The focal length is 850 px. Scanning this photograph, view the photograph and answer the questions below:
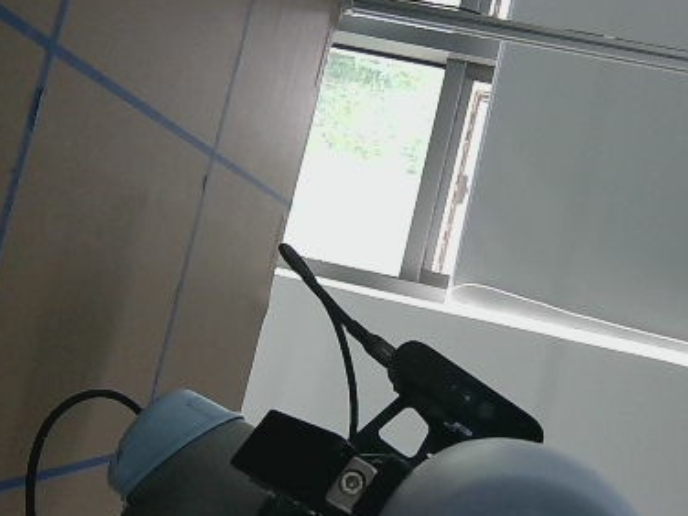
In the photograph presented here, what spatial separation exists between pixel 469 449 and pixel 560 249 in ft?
7.712

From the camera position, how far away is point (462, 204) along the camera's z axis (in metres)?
2.918

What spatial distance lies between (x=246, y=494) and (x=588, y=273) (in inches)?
86.36

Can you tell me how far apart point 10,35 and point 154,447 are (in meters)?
0.376

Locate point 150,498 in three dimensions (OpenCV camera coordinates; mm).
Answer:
(-111, 139, 504)

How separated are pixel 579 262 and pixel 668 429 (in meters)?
0.559

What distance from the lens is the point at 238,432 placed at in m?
0.532

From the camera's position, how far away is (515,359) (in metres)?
2.540

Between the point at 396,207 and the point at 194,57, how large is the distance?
198.9cm

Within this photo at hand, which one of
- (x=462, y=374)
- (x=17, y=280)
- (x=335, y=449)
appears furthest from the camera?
(x=17, y=280)

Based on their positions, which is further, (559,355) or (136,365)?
(559,355)

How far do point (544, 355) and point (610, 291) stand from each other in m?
0.281

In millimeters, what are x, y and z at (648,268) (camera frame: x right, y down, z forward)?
(921, 30, 2498)

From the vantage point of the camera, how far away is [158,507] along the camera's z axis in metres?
0.500

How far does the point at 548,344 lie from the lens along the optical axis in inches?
99.23

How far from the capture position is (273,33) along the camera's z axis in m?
1.262

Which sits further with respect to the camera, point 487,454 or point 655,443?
point 655,443

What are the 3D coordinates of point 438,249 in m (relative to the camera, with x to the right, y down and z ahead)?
(0.327, -0.028, 2.925)

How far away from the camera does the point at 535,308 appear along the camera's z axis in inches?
101.09

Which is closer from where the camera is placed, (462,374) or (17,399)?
(462,374)

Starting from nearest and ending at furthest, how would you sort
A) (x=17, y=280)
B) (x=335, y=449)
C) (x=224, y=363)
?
(x=335, y=449) < (x=17, y=280) < (x=224, y=363)

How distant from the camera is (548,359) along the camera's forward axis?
251.6cm

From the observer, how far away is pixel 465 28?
1489 mm
